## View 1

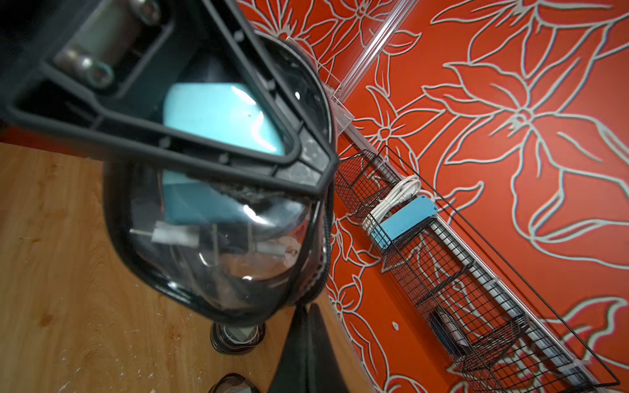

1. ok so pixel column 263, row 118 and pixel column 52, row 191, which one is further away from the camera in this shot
pixel column 52, row 191
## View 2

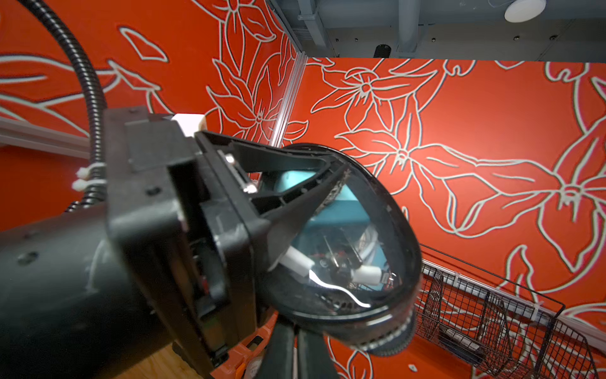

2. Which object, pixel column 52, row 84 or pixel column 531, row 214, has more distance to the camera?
pixel column 531, row 214
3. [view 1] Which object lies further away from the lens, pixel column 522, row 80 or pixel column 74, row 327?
pixel column 522, row 80
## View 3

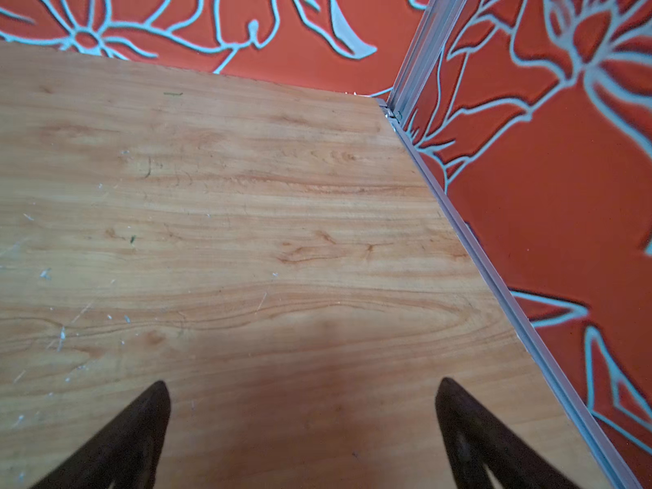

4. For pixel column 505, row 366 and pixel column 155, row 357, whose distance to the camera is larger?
pixel column 505, row 366
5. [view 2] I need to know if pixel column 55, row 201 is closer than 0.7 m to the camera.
yes
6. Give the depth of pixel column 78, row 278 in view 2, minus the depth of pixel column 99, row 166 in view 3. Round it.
-0.14 m
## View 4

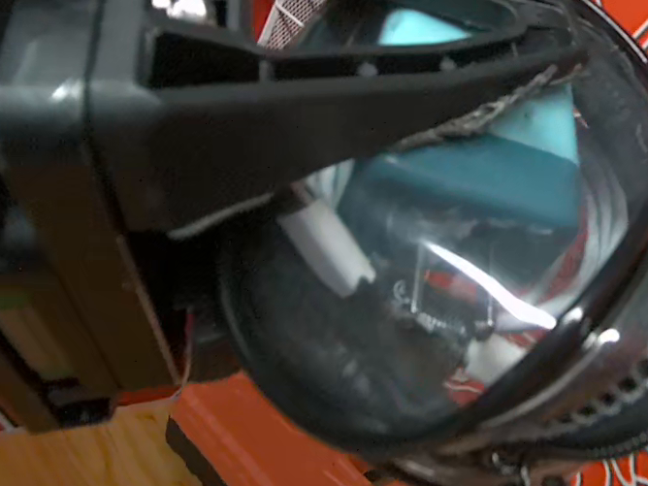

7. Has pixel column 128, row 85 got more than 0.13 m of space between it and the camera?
no
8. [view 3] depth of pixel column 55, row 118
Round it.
approximately 0.23 m
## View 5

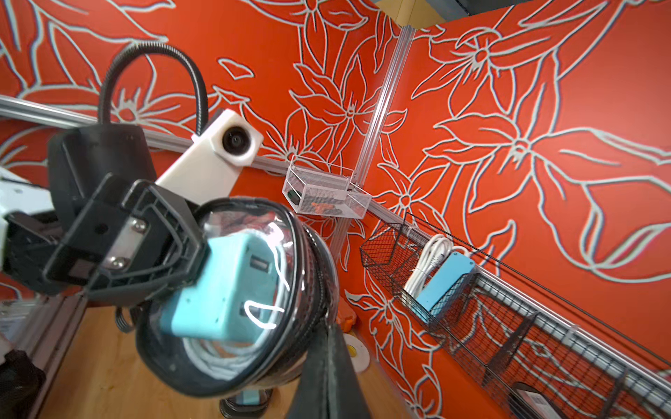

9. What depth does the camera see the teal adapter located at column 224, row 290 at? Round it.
approximately 0.10 m
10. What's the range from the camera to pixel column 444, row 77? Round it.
approximately 0.66 m
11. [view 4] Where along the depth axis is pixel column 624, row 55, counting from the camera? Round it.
approximately 0.14 m
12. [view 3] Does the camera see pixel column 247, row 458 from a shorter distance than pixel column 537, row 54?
yes
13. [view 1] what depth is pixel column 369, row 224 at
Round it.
approximately 0.51 m
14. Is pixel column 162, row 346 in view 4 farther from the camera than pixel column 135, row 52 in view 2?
no
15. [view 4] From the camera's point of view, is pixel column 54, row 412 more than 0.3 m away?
no
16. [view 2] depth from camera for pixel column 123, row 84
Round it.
approximately 0.40 m
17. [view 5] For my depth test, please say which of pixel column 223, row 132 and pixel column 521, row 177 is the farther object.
pixel column 521, row 177
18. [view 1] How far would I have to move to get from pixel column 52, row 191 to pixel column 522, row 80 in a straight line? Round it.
approximately 0.99 m
